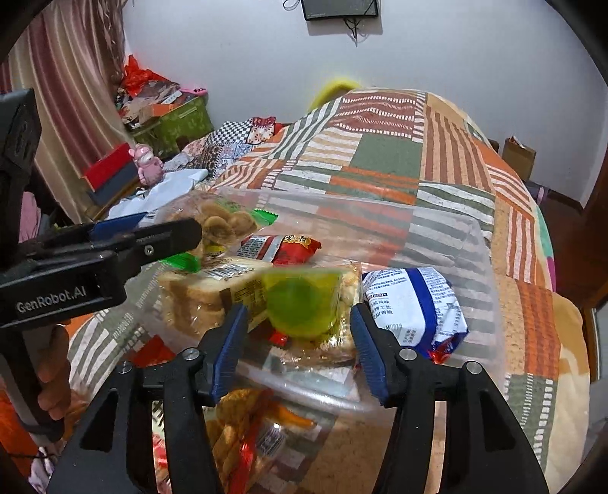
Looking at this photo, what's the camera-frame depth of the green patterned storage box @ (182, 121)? 49.5 inches
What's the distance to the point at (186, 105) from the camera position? 49.2 inches
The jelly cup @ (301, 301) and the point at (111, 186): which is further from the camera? the point at (111, 186)
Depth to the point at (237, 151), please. 34.1 inches
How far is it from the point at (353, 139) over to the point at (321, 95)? 44.3 inches
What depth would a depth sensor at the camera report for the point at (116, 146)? 47.0 inches
